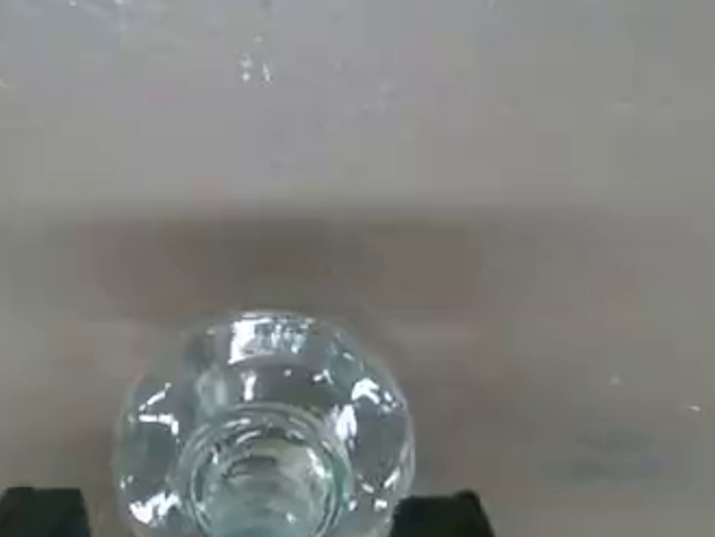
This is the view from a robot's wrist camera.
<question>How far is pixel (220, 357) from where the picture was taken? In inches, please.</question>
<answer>9.1 in</answer>
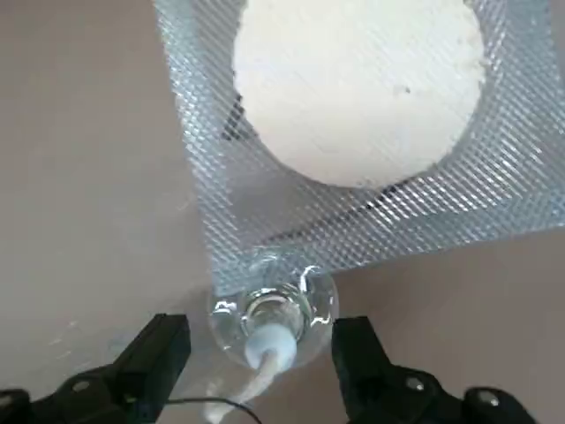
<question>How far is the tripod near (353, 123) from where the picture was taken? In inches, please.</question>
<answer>4.5 in</answer>
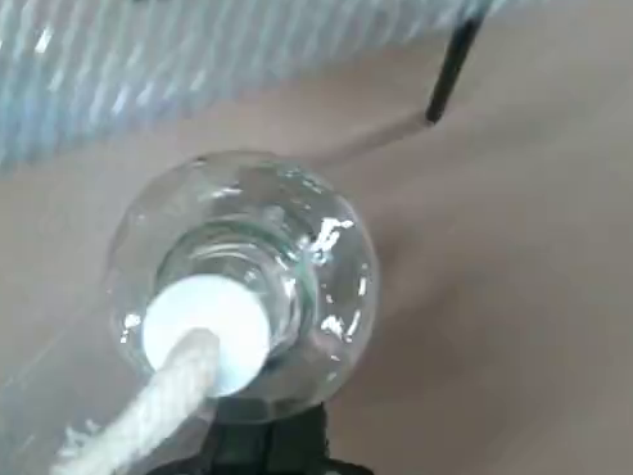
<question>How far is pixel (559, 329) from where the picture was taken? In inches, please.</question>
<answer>7.4 in</answer>
